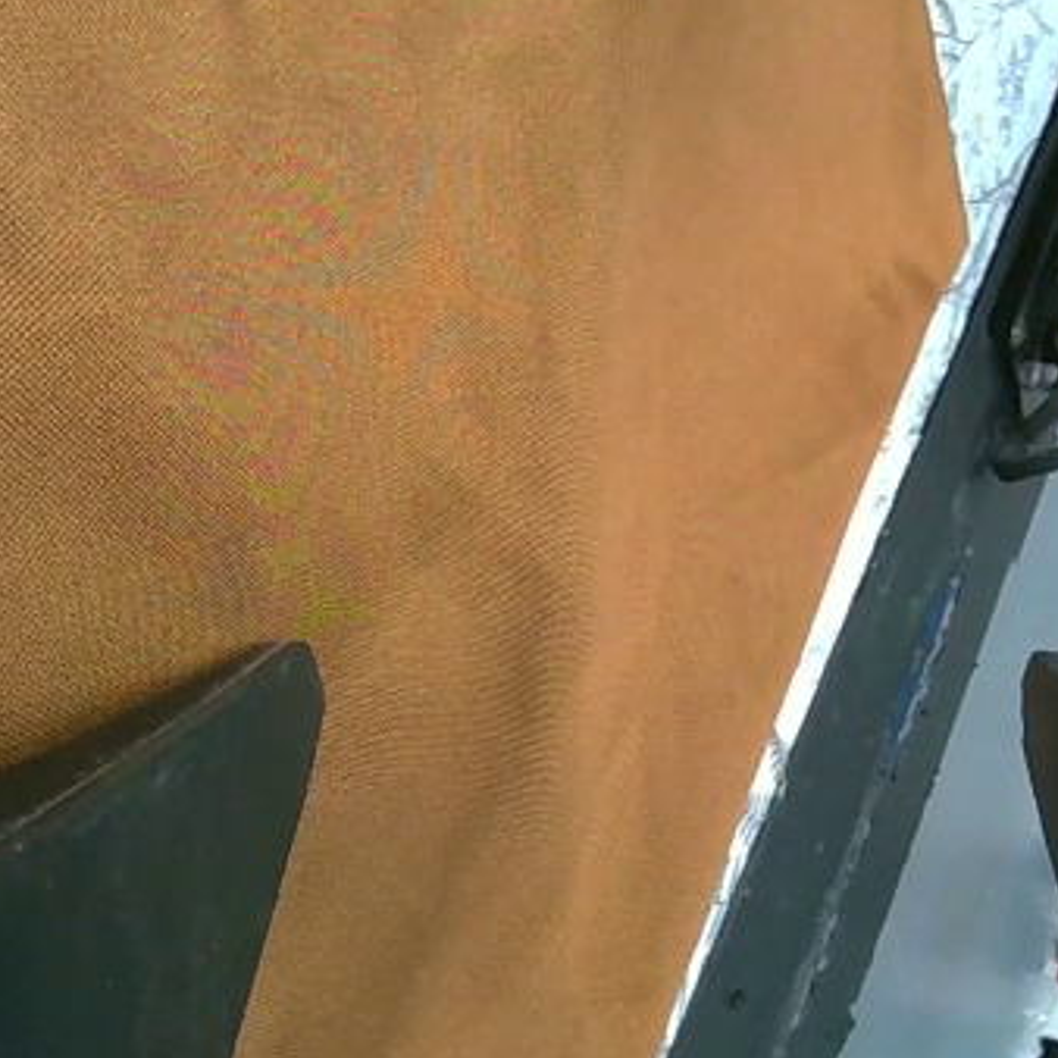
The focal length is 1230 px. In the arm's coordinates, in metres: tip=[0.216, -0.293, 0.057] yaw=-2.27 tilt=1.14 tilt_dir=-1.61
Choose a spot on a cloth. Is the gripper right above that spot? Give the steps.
Cloth: at (367, 214)
Going straight down, the gripper lands at: (427, 617)
Gap right in the image ≈ -0.006 m
Gap up in the image ≈ 0.054 m
Image right, in the arm's axes = (cos(yaw), sin(yaw)) = (cos(-2.27), sin(-2.27)) = (-0.644, -0.765)
Image up, in the arm's axes = (-sin(yaw), cos(yaw)) = (0.765, -0.644)
Move = gap right × image right + gap up × image up = -0.006 × (-0.644, -0.765) + 0.054 × (0.765, -0.644) = (0.045, -0.030) m
Target = tip + move = (0.216, -0.293) + (0.045, -0.030) = (0.261, -0.323) m
Length of the move = √(0.045² + (-0.030)²) = 0.054 m
Lined up (within 0.02 m)? 0.054 ≥ 0.02, so no
